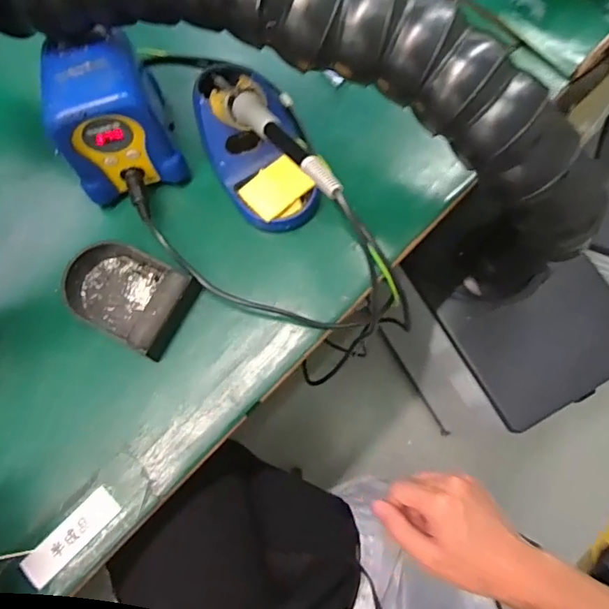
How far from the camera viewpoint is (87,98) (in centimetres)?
37.1

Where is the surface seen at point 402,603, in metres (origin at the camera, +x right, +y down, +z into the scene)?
(0.098, 0.300, 0.501)

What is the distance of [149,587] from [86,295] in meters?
0.27

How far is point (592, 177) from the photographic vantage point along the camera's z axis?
0.39 metres

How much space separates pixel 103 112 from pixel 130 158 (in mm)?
55

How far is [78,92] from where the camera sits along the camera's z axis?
1.217 ft

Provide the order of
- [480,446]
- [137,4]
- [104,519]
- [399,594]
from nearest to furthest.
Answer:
[137,4] < [104,519] < [399,594] < [480,446]

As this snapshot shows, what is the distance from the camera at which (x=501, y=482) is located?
110.4 centimetres

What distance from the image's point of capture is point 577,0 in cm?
51.1

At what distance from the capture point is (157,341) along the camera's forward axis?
1.351 feet

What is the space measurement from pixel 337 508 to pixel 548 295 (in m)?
0.44

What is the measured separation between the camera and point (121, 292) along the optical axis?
44.2 cm

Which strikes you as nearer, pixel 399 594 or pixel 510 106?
pixel 510 106

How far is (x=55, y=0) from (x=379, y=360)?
3.045 feet

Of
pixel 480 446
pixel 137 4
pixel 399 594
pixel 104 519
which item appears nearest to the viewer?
pixel 137 4

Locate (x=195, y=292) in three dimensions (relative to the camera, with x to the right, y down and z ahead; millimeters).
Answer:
(-95, -10, 435)

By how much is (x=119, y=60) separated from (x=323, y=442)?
93.6 centimetres

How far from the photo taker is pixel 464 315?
0.73 m

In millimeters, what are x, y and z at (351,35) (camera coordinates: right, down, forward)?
(33, -187, 347)

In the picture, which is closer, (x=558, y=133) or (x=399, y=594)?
(x=558, y=133)

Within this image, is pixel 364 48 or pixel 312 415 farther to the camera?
pixel 312 415

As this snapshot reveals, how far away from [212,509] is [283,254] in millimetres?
256

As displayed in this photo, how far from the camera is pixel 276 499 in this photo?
0.52 metres
